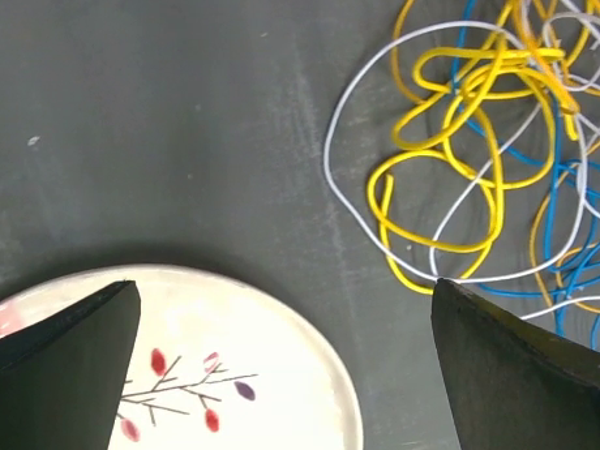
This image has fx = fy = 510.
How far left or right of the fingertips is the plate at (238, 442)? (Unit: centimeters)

2.0 centimeters to the left

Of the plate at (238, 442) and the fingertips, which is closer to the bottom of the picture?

the plate at (238, 442)

